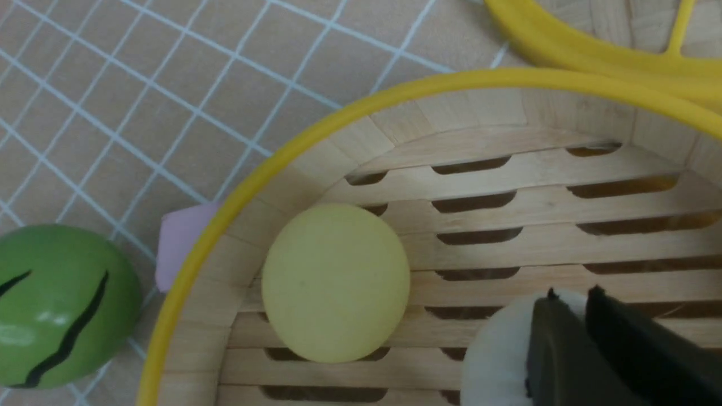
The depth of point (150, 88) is 35.2 centimeters.
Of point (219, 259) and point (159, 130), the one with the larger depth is point (159, 130).
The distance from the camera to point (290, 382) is 20.9 centimeters.
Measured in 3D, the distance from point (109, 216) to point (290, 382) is 19.6 centimeters.
